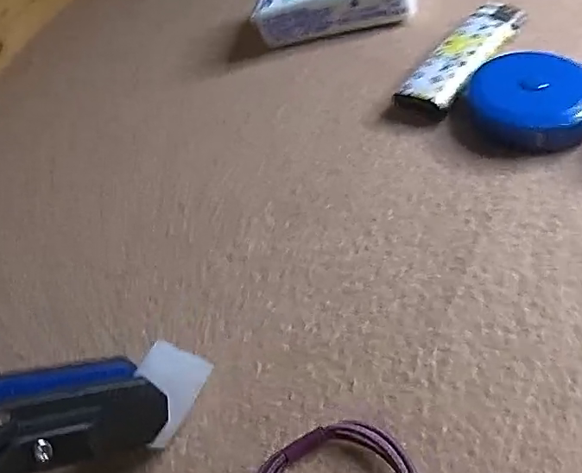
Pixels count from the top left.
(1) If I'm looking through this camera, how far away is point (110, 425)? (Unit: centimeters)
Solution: Roughly 13.2 centimeters.
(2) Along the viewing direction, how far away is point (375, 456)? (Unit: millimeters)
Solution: Roughly 130 millimeters.
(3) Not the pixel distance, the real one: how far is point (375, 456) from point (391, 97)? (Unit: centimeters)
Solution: Roughly 14.6 centimeters.
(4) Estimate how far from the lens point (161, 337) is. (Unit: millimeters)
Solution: Roughly 181 millimeters.
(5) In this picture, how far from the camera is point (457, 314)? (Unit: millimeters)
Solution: Roughly 146 millimeters.
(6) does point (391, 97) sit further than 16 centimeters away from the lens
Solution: Yes.
